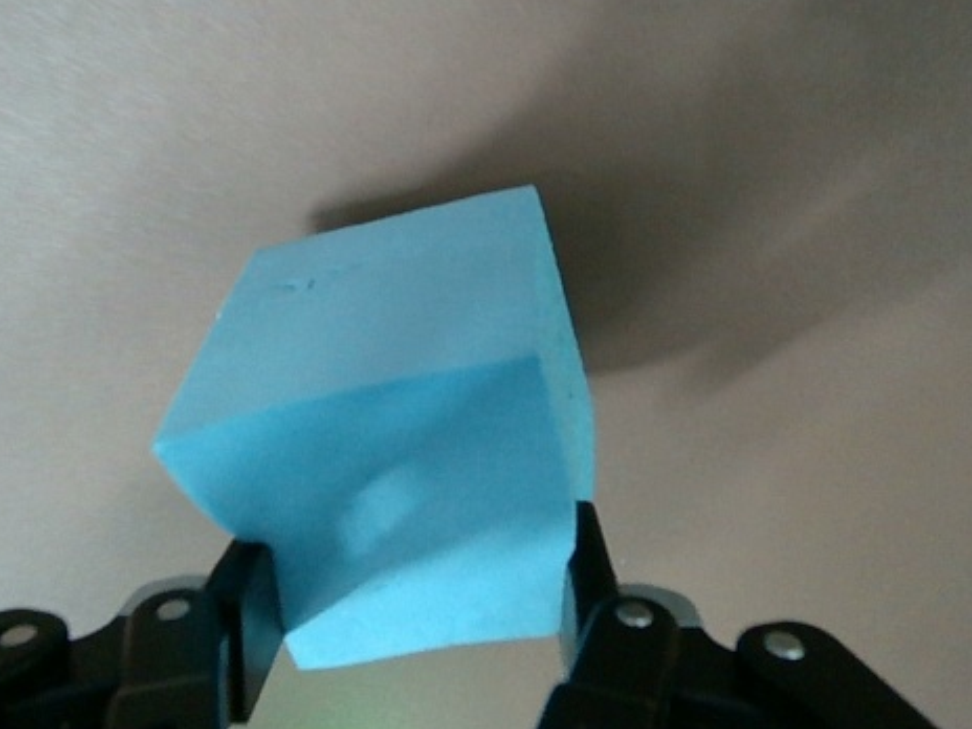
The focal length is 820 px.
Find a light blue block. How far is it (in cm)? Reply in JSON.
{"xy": [378, 417], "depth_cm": 11.7}
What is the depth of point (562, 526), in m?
0.128
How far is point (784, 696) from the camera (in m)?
0.096
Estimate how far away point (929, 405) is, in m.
0.198
